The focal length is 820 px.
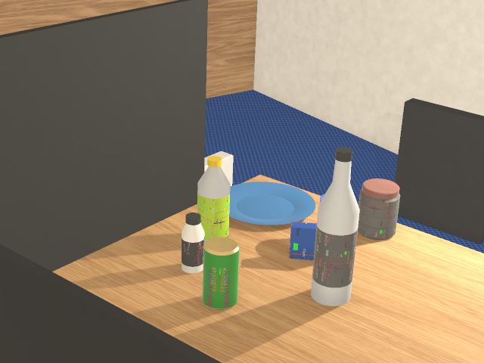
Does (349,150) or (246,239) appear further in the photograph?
(246,239)

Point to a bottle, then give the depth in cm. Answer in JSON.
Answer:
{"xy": [192, 243], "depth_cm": 160.6}

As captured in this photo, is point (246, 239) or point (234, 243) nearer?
point (234, 243)

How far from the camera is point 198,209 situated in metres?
1.72

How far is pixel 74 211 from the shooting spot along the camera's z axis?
190.0 cm

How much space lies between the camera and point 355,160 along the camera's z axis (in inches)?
183.05

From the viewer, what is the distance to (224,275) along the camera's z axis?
1.48 metres

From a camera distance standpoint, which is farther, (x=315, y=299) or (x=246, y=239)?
(x=246, y=239)

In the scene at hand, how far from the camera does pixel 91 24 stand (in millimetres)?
1780

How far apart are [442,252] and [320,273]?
1.181 ft

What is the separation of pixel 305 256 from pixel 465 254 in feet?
1.15

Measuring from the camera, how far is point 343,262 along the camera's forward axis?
1.51 m

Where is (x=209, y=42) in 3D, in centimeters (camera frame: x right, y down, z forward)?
(-21.7, -91.7, 542.1)

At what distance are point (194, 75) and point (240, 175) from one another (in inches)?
91.36

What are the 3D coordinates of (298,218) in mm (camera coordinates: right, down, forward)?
(126, 84, 1841)

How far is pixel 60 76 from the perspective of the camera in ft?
5.75

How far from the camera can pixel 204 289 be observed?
151.2 centimetres

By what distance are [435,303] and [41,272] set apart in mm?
755
